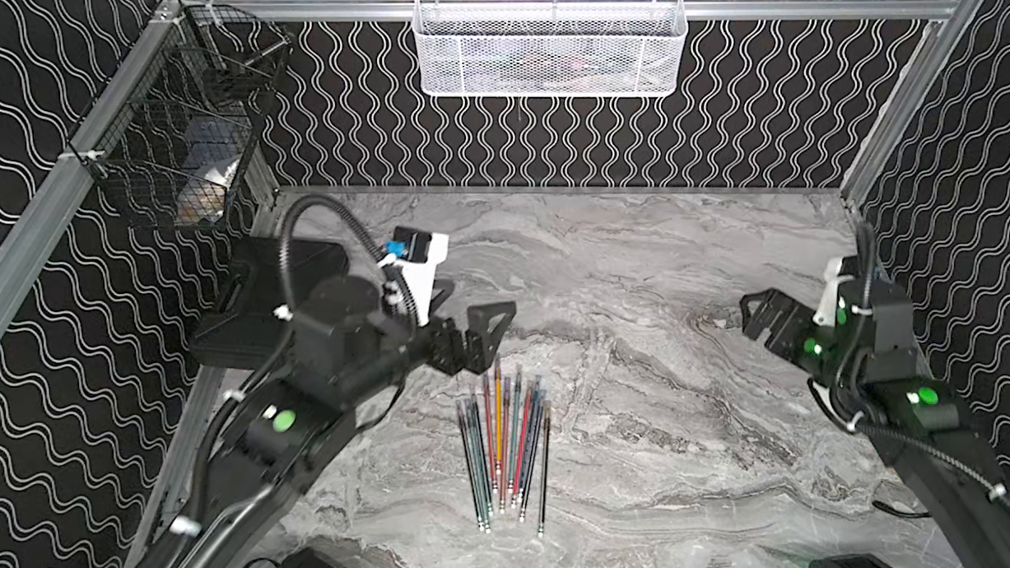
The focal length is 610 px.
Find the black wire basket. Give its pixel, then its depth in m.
(176, 146), 0.954 m
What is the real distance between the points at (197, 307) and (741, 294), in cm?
92.8
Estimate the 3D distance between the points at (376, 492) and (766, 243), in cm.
81.9
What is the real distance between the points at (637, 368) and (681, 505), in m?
0.21
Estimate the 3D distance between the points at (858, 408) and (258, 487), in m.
0.52
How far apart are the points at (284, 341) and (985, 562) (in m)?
0.57
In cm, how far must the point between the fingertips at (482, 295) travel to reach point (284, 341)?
23.6
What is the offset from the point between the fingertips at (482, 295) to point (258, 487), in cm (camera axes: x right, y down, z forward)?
-15.1, 12.9, -23.2
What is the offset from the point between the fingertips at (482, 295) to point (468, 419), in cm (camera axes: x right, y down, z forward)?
-3.9, 20.1, 23.3
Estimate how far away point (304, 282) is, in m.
1.03
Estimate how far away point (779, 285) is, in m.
1.09
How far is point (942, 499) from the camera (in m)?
0.50
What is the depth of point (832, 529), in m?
0.84
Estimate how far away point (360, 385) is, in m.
0.55
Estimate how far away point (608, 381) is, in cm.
97.1
